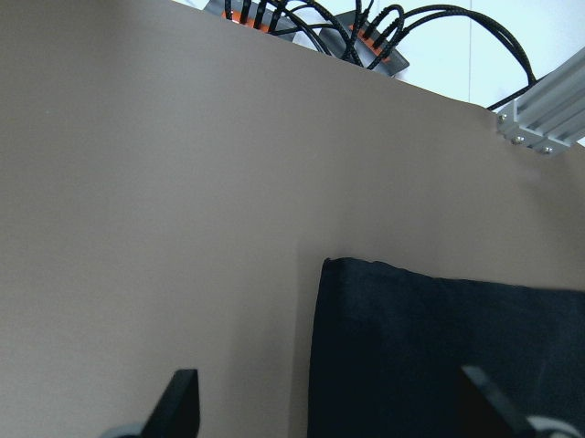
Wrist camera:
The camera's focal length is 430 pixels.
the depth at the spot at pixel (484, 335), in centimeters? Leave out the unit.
33.3
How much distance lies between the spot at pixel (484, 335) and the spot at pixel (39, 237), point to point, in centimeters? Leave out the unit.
32.8
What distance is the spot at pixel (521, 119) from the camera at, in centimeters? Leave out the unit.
39.9
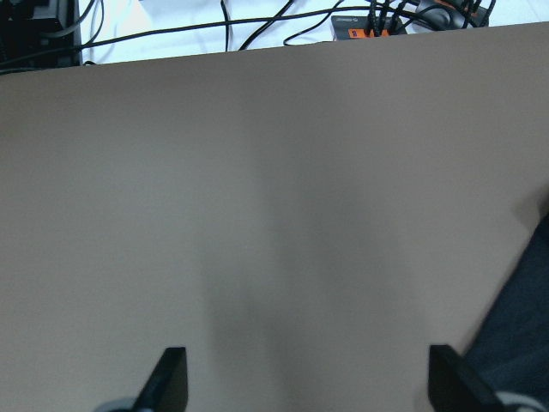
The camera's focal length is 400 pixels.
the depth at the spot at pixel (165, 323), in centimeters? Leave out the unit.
28.8
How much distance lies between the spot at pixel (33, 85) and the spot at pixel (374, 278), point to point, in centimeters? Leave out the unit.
35.4
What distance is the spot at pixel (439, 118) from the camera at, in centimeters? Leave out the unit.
41.3
